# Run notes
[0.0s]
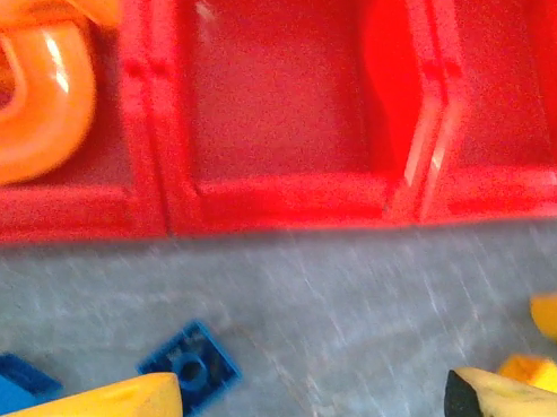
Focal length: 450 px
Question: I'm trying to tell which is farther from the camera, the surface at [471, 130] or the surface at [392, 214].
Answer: The surface at [471, 130].

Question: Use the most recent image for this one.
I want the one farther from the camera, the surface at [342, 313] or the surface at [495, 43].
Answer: The surface at [495, 43].

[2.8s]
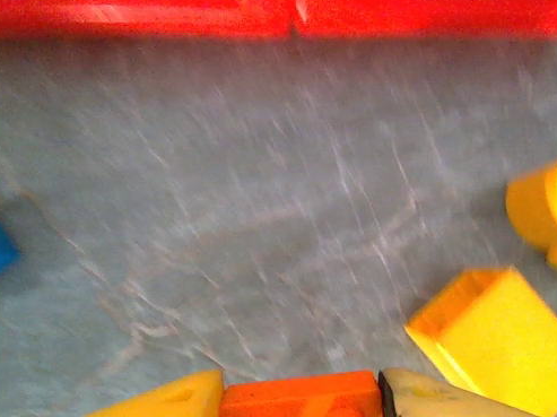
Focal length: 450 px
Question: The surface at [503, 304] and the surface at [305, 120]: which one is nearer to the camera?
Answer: The surface at [503, 304].

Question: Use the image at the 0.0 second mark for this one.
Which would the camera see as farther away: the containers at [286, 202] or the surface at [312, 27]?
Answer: The surface at [312, 27].

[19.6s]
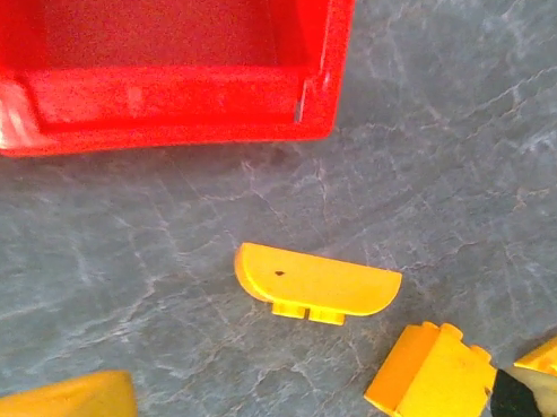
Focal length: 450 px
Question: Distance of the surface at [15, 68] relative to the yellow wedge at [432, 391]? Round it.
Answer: ~18 centimeters.

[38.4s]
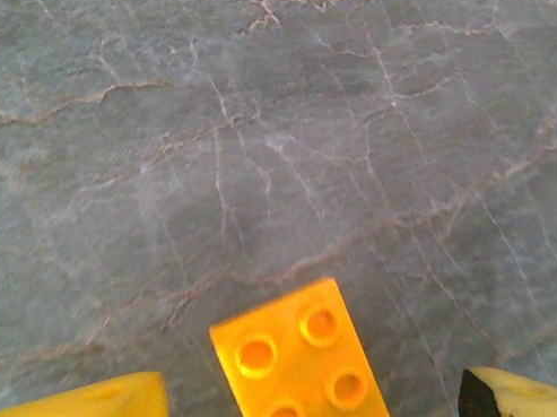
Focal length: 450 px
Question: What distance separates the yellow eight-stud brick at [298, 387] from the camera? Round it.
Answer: ~10 centimeters.

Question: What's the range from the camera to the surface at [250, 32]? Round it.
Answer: ~12 centimeters.

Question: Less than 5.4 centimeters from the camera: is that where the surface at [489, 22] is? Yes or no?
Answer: No.

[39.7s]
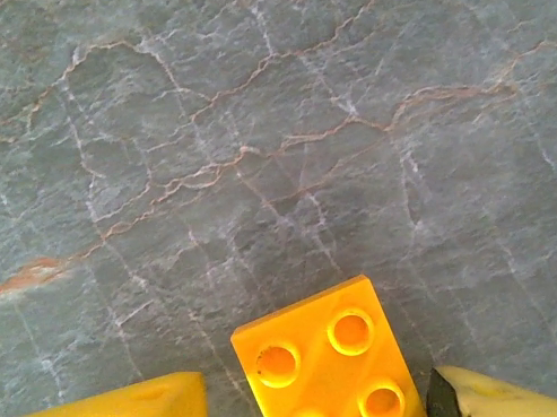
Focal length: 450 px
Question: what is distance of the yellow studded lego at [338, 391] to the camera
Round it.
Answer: ~9 centimeters.

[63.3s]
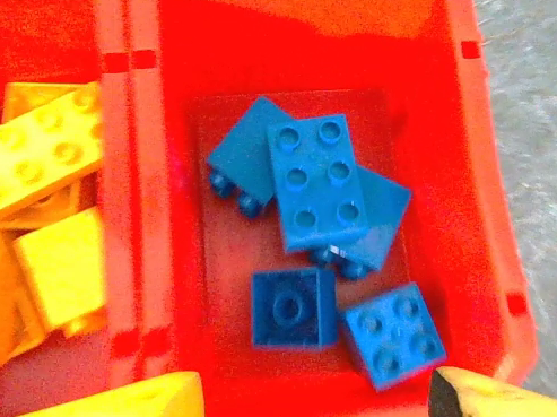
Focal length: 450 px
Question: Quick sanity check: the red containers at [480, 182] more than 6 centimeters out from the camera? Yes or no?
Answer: Yes.

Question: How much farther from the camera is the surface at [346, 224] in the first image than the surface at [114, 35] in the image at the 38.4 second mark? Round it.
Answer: 11 centimeters.

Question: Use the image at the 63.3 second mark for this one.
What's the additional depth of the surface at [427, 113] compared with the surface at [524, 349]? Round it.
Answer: ~5 centimeters.

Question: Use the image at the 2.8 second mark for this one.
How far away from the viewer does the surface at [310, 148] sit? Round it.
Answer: ~16 centimeters.

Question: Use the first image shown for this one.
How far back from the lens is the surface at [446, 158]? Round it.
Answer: ~20 centimeters.

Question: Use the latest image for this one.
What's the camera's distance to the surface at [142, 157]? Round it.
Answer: ~14 centimeters.

